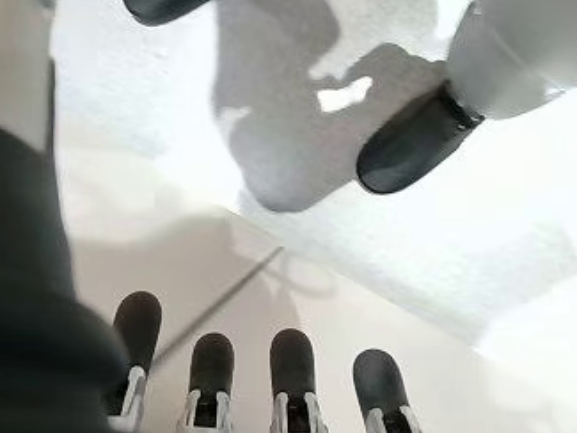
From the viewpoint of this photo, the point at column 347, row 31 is 59.1 cm away.
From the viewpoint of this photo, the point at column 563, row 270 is 59.5 cm away.
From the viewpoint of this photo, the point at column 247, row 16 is 59.5 cm away.
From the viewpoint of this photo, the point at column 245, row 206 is 61.3 cm away.
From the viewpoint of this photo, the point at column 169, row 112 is 60.9 cm away.
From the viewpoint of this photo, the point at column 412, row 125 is 56.4 cm away.
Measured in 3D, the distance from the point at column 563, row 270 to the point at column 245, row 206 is 32.5 cm.
